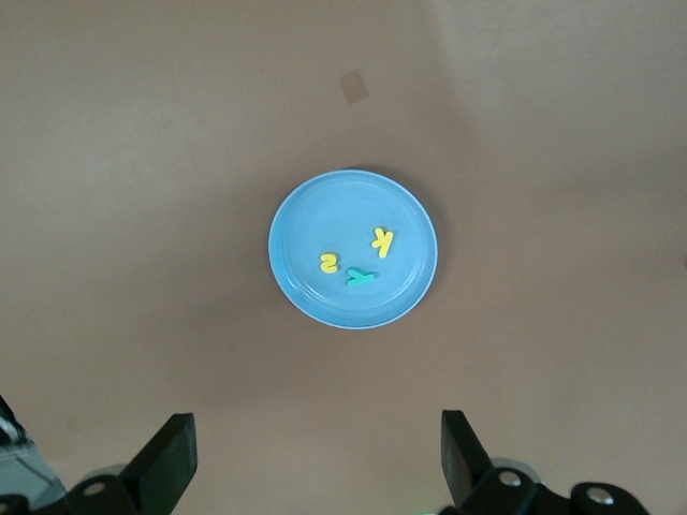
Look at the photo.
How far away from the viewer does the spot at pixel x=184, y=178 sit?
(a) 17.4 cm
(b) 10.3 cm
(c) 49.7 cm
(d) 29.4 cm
c
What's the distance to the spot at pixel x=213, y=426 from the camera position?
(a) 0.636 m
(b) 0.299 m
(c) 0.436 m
a
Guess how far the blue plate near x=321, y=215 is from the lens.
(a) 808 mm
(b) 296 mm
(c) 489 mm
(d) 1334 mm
c
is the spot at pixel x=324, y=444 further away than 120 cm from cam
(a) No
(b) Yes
a
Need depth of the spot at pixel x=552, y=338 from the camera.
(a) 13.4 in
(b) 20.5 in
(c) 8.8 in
b
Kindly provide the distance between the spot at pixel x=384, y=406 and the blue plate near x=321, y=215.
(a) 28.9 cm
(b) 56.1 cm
a
